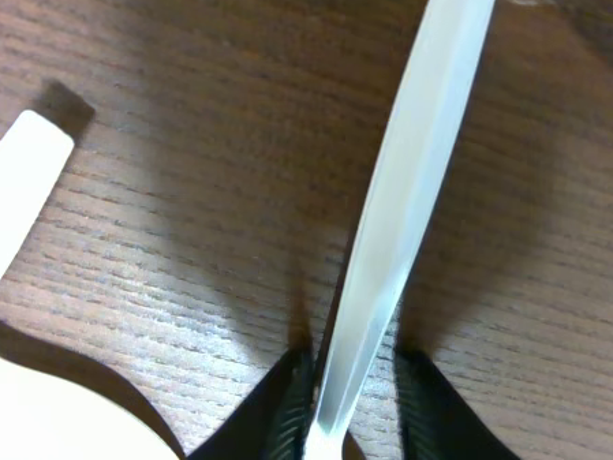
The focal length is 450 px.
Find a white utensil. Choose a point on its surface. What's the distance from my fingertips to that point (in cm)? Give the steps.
Where the fingertips would meet: pixel (344, 372), depth ≈ 9.5 cm
White utensil: pixel (444, 59), depth ≈ 6.6 cm
Ahead = object depth − fingertip depth = 6.6 − 9.5 = -2.9 cm
Right of the fingertips ≈ 1.5 cm
Down from the fingertips ≈ -5.7 cm
Distance = √(ahead² + right² + down²) = √((-2.9)² + 1.5² + (-5.7)²) = 6.6 cm
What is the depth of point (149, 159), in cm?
7.4
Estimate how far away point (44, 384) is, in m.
0.091
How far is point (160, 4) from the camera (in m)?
0.064
